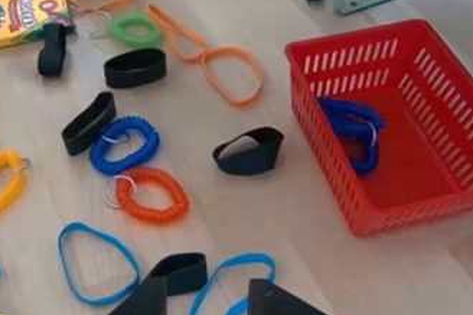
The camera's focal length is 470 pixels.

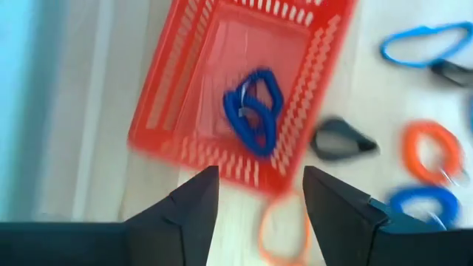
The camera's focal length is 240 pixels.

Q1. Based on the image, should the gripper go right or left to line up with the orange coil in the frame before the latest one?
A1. left

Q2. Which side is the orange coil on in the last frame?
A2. right

